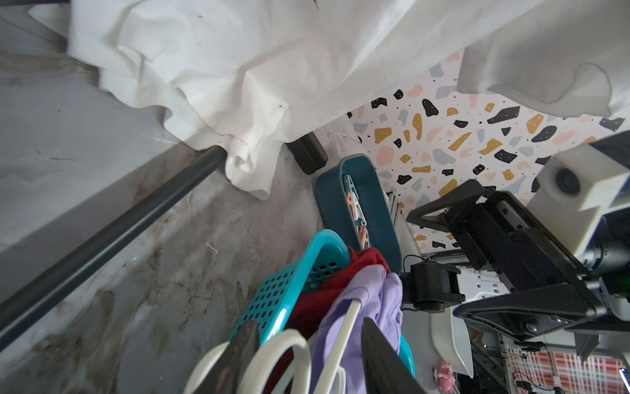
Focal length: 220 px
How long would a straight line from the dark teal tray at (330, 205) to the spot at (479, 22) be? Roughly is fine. 26 centimetres
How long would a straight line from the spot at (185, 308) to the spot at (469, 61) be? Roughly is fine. 34 centimetres
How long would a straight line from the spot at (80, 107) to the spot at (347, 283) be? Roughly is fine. 28 centimetres
